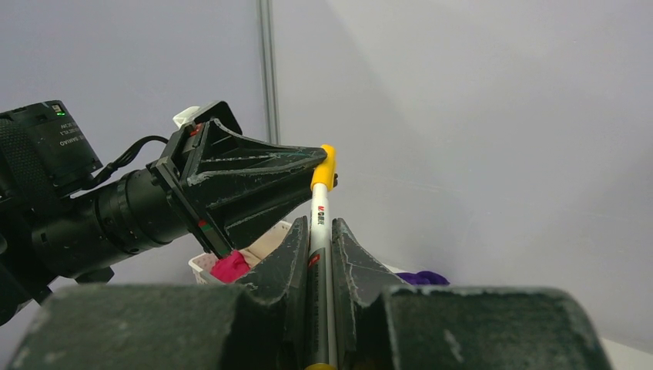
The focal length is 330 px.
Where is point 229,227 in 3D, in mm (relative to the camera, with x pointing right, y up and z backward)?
(-61, -26, -214)

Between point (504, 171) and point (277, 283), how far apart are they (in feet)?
2.321

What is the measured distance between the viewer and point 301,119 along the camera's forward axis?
941 millimetres

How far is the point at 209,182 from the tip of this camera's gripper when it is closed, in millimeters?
83

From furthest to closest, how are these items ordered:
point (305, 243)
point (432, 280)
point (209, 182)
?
point (432, 280) → point (209, 182) → point (305, 243)

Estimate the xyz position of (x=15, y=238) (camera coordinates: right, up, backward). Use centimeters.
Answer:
(-20.8, -3.5, -22.2)

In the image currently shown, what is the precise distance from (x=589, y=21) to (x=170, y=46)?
789mm

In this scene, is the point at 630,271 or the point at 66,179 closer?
the point at 66,179

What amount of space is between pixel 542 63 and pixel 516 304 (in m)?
0.709

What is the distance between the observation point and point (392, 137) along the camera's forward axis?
0.796 m

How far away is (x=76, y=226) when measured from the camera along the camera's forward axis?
225 mm

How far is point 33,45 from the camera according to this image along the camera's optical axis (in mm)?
540

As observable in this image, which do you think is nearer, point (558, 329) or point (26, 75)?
point (558, 329)

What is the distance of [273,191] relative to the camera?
214 millimetres

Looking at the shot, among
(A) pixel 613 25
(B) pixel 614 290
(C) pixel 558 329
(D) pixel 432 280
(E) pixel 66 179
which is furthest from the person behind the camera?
(D) pixel 432 280

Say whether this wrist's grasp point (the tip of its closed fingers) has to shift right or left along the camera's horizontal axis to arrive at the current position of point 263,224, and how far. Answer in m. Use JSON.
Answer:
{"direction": "left", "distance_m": 0.038}

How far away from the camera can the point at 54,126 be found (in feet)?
0.710

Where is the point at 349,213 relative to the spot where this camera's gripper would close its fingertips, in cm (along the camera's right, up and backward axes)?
(7.2, -6.0, -78.2)

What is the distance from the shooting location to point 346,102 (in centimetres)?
84.4

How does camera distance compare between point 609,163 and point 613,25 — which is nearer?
point 613,25

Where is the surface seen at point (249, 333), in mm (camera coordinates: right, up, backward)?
(-10, -20, -45)

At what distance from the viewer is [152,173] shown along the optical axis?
201mm

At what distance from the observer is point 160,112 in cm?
72.5

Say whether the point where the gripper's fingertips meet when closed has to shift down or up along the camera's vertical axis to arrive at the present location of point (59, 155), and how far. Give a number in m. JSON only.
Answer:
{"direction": "up", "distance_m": 0.037}

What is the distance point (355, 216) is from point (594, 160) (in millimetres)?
536

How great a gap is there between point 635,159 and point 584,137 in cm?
7.9

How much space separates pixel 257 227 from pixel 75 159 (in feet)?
0.435
